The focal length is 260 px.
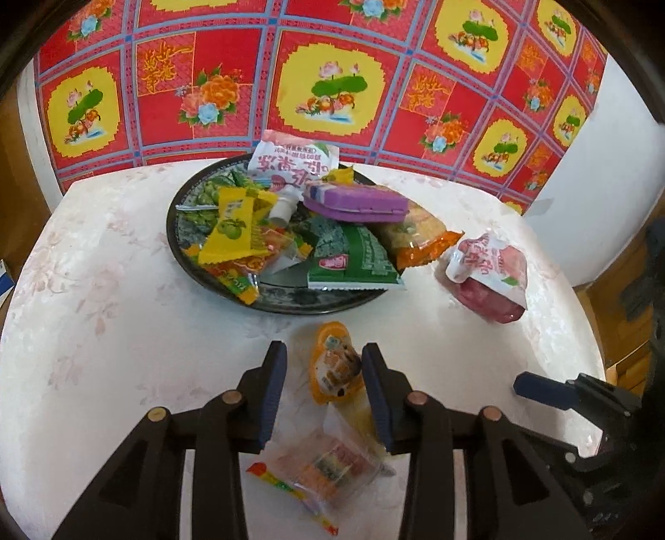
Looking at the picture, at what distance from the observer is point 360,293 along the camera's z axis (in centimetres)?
13.8

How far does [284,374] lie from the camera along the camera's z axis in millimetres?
109

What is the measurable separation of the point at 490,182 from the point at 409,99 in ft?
0.772

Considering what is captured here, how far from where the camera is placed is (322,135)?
0.261 metres

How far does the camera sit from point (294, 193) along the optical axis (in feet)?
0.590

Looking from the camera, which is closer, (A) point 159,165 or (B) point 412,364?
(B) point 412,364

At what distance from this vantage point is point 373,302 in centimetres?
16.2

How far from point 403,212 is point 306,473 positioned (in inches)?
5.52

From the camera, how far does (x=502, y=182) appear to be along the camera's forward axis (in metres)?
0.360

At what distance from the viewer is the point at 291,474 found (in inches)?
3.22

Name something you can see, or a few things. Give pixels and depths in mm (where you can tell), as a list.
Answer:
- table [104,332]
- clear candy packet [328,465]
- orange jelly cup [335,366]: 109 mm

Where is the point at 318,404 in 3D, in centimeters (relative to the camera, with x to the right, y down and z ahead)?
(-0.2, 6.1, 11.7)

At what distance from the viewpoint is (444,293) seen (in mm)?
180

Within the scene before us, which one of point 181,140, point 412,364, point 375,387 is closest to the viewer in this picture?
point 375,387

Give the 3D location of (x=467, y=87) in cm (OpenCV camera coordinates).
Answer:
(18.5, -24.9, 21.4)

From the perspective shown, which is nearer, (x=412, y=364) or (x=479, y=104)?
(x=412, y=364)

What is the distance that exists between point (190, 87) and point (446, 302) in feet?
1.018

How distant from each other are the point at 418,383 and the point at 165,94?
0.335 m
